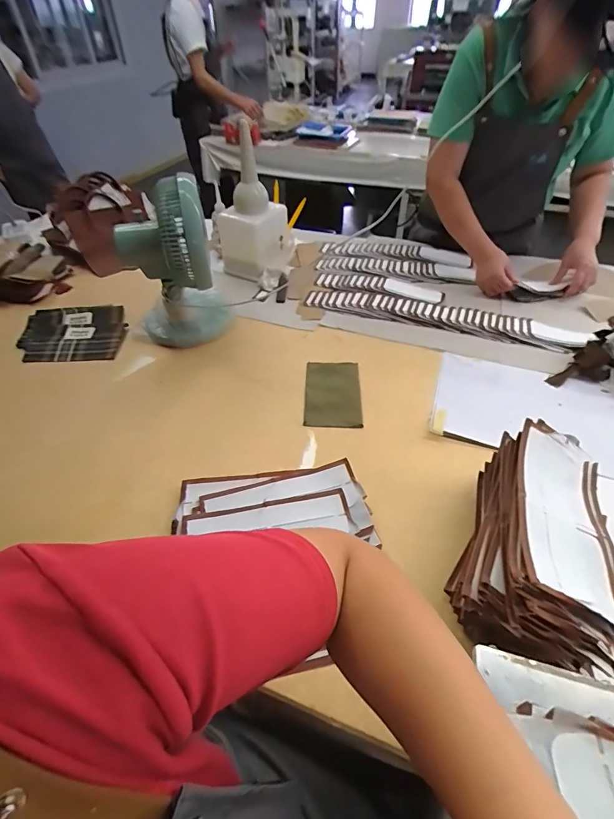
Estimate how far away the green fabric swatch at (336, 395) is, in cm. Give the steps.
Edges: (333, 362), (333, 428)
Physical size ≈ 13.1 cm
Size in the image = 428 - 362 = 66 px
Focal length ≈ 390 px
Distance = focal length · physical size / size in the image = 390 · 13.1 / 66 = 77.4 cm
